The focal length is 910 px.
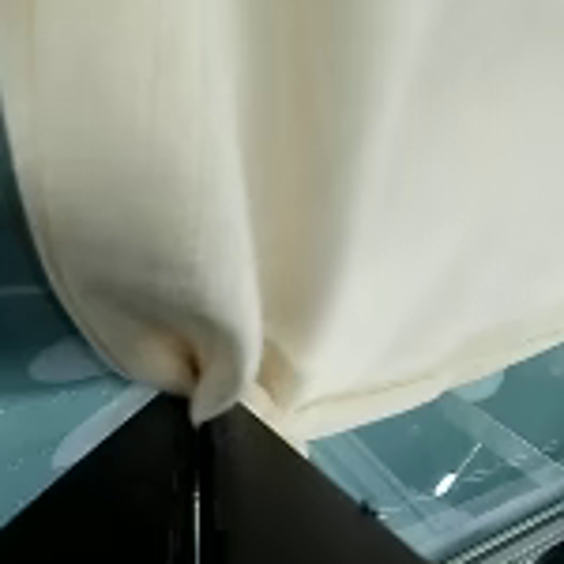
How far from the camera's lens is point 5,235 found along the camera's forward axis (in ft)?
0.36

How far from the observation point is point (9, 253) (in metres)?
0.11

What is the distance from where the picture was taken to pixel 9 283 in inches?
4.52

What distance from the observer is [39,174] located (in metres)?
0.10

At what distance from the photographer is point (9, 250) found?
0.364ft

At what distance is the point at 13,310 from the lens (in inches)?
4.66

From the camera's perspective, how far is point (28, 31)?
9.2 cm
